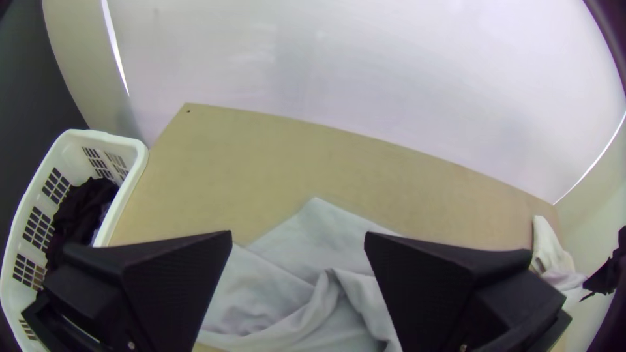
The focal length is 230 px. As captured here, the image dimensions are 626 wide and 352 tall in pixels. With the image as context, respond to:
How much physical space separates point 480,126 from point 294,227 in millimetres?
525

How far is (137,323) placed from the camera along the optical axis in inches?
1.51

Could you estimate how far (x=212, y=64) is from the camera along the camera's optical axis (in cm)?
45.8

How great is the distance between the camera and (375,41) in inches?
13.91

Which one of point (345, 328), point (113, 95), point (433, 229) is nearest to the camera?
point (345, 328)

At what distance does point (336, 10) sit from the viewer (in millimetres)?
322

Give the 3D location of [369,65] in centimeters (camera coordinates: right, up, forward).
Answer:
(14.6, 23.3, 39.8)

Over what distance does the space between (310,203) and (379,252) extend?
219 mm

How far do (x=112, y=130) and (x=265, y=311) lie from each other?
40.96 inches

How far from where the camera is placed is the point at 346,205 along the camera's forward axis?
0.316 metres

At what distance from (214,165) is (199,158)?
32 mm

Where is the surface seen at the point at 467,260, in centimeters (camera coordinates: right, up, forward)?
(4.8, -2.3, 4.7)

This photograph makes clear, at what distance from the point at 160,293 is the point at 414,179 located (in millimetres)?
394

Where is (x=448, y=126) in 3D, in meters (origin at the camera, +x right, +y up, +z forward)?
(0.372, 0.133, 0.451)

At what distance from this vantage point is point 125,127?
0.715 meters

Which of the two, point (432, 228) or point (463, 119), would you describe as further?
point (463, 119)

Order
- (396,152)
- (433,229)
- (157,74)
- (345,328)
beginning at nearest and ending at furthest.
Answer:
(345,328)
(433,229)
(396,152)
(157,74)

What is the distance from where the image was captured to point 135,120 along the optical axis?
26.42 inches

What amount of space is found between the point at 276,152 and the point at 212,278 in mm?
285

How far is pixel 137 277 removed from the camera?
43 millimetres

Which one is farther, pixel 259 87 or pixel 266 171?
pixel 259 87

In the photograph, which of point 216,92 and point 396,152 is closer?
point 396,152

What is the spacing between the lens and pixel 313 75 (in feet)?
1.461
